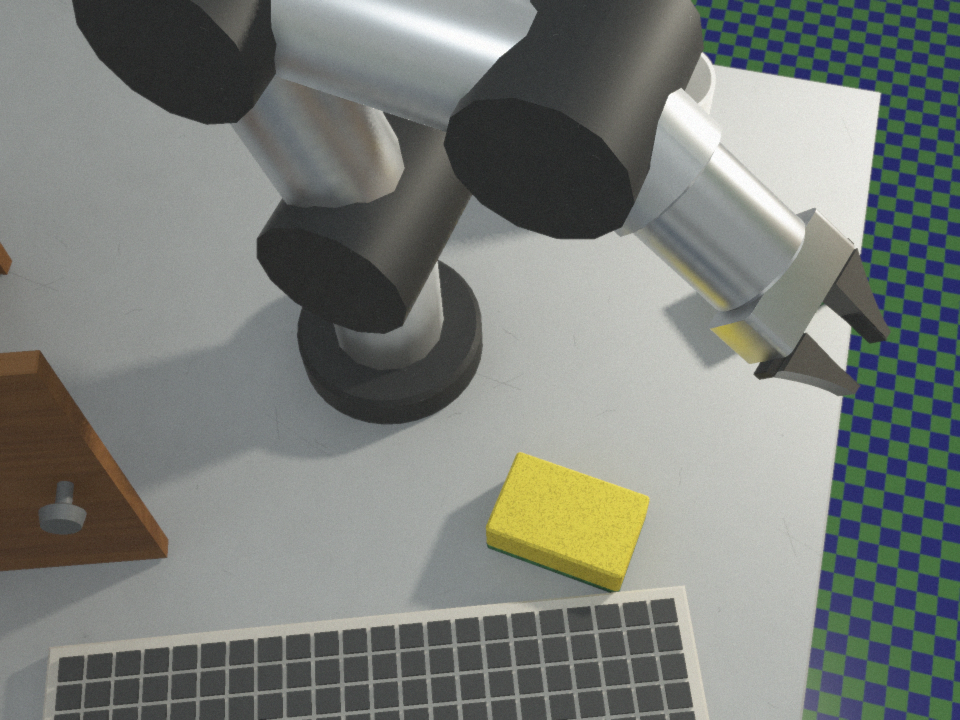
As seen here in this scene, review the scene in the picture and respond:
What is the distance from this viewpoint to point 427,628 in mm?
811

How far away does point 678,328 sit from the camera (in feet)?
3.093

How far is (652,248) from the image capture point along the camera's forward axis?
26.53 inches

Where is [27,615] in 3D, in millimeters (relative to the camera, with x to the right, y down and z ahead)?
(-315, 178, 841)

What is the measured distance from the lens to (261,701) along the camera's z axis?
0.790m

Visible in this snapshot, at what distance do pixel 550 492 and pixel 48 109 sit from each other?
58.7 centimetres

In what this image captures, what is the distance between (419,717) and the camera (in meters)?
0.781

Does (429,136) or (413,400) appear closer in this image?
(429,136)

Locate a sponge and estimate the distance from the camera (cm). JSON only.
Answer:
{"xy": [567, 522], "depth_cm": 82.6}

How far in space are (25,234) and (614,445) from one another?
0.520m

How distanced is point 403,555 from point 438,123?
1.111 feet

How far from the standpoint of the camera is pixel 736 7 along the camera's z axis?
2.415 metres

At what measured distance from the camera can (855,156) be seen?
102.3cm

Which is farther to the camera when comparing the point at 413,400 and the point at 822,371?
the point at 413,400

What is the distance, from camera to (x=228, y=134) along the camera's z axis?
105.5cm

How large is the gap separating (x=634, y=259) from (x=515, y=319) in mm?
112

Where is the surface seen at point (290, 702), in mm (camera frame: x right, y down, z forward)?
(-124, 224, 789)

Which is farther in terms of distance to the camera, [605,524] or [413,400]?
[413,400]
